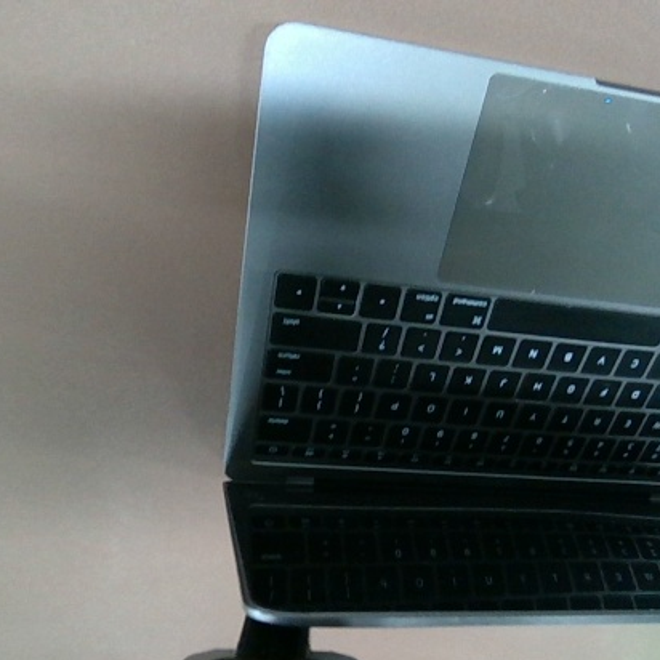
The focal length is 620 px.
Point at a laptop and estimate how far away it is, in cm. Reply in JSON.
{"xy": [532, 308], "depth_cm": 28.8}
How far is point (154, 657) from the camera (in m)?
0.41
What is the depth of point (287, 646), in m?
0.13
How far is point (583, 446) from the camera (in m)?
0.34
